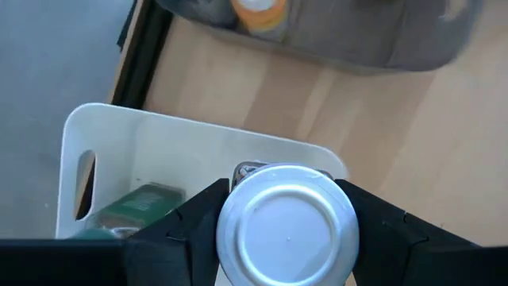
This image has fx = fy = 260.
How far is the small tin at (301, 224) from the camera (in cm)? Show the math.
Real size ≈ 4.4 cm
Opposite edges: (217, 224), (358, 224)
Apparent size = 358 - 217 = 141 px
Distance from the camera = focal length · real size / apparent size = 260 · 4.4 / 141 = 8.1 cm
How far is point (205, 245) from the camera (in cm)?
7.4
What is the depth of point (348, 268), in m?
0.08
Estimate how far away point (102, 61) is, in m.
1.12
